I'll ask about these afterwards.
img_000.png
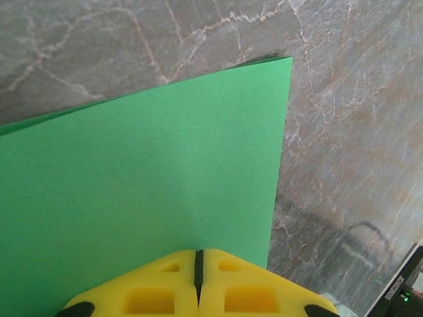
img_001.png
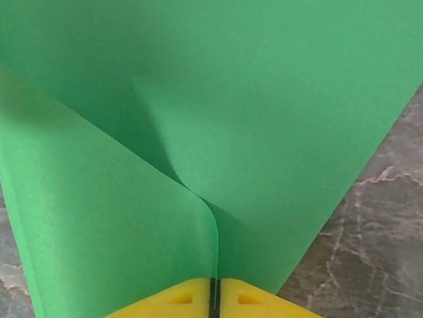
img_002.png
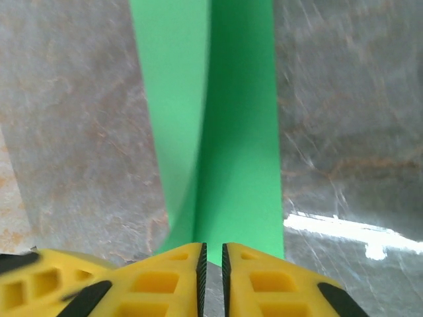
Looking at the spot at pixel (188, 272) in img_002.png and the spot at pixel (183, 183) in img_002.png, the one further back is the spot at pixel (183, 183) in img_002.png.
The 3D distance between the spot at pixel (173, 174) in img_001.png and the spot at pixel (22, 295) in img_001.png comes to 55 millimetres.
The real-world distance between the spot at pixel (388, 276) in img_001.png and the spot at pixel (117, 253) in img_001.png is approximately 64 millimetres.
